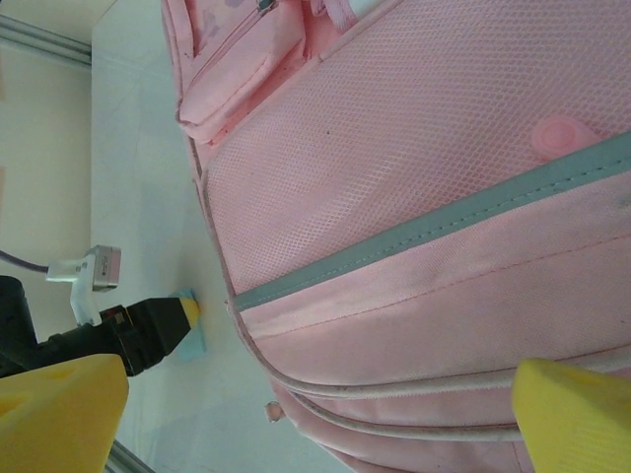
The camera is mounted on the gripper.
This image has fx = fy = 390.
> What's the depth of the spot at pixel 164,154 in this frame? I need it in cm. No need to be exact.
About 51 cm from the camera.
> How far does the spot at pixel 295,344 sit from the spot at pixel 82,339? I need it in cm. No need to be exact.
My estimate is 24 cm.
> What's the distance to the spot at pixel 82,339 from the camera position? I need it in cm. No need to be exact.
About 34 cm.
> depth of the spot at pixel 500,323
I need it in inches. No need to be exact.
Roughly 5 in.
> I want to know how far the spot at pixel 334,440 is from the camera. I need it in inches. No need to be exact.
About 8 in.
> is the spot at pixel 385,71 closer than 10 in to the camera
yes
